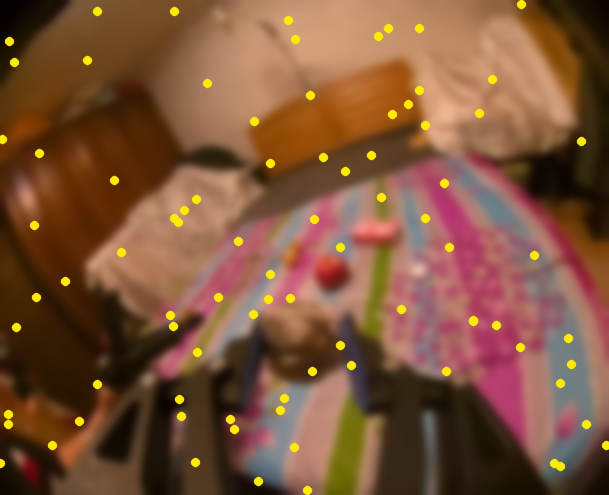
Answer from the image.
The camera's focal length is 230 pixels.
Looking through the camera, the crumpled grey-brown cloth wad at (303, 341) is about eleven centimetres away.
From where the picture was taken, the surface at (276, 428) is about thirty centimetres away.
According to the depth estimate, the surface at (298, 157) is one hundred eighty-seven centimetres from the camera.
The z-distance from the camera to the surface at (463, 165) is sixty-six centimetres.
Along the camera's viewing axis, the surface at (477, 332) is twenty-six centimetres out.
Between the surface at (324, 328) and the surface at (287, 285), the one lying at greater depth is the surface at (287, 285).
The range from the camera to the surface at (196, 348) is fifty-seven centimetres.
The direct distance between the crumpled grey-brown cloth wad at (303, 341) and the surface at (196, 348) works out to sixty centimetres.
